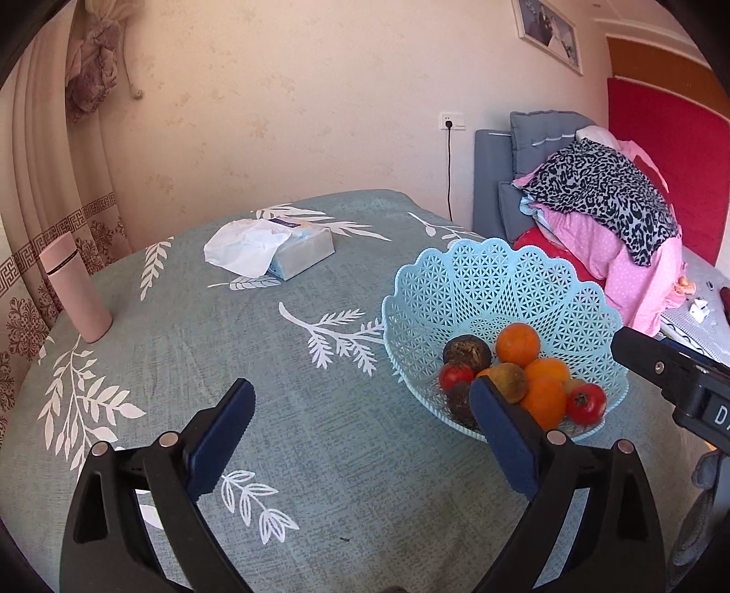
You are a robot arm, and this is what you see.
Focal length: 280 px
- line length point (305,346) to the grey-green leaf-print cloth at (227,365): 80 mm
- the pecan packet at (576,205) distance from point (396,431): not visible
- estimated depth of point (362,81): 912 mm
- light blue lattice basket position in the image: (479,283)
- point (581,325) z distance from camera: 210 mm
